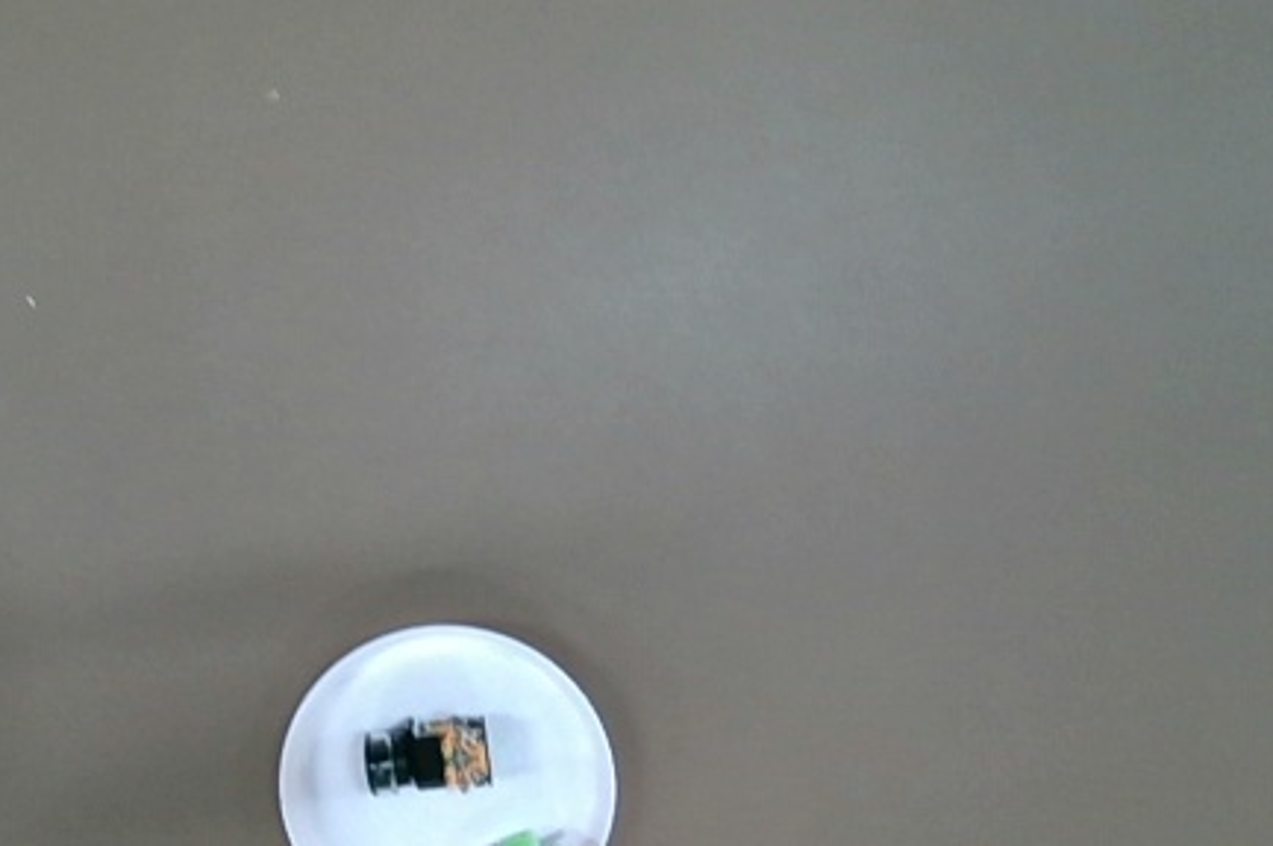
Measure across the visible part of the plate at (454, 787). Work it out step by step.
Actual size ≈ 18.5 cm
Endpoints: (280, 787), (615, 787)
Apparent size = 615 - 280 = 335 px
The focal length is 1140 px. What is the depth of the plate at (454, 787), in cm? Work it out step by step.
Depth = focal length × actual size / apparent size = 1140 × 18.5 / 335 = 63.0 cm
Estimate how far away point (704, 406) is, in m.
0.607
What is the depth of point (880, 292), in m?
0.596
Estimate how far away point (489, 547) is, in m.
0.621
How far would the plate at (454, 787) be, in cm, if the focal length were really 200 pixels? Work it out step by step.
Depth = focal length × actual size / apparent size = 200 × 18.5 / 335 = 11.0 cm
